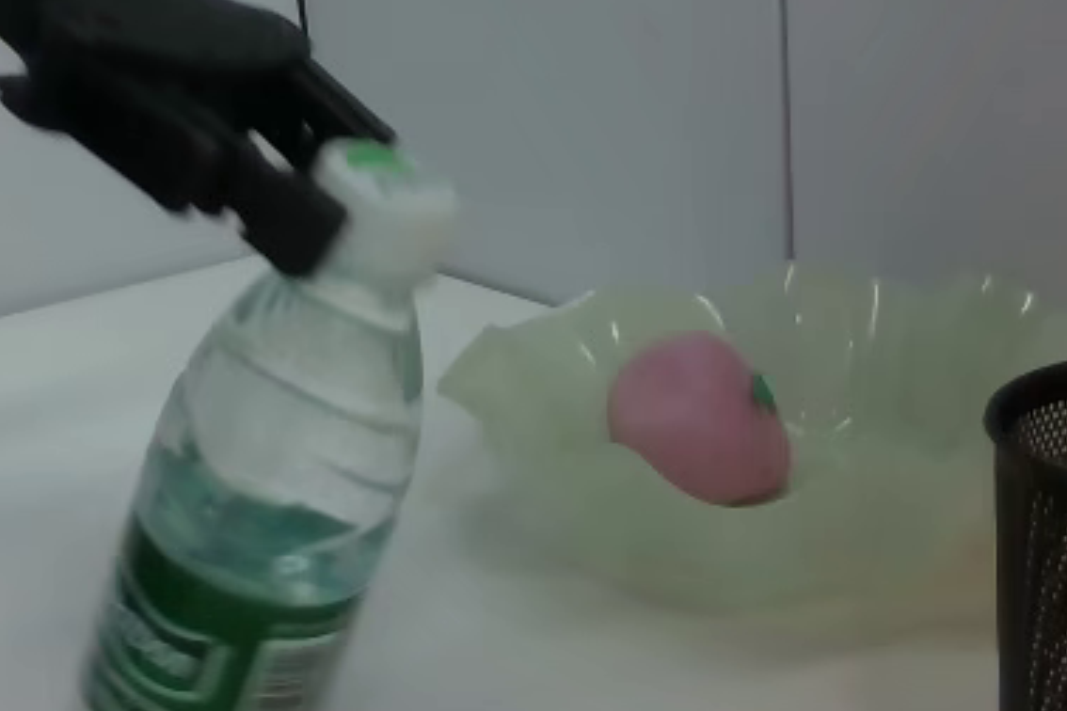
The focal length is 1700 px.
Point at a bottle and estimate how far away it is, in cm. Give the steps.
Position in the image: (280, 464)
Opposite edges: (149, 460), (385, 544)
Size in the image = √((385 - 149)² + (544 - 460)²) = 251 px
Actual size ≈ 5.9 cm
Depth = focal length · actual size / size in the image = 1700 · 5.9 / 251 = 40.0 cm
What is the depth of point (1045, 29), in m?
0.566
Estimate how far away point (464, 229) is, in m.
0.908
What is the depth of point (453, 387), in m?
0.580
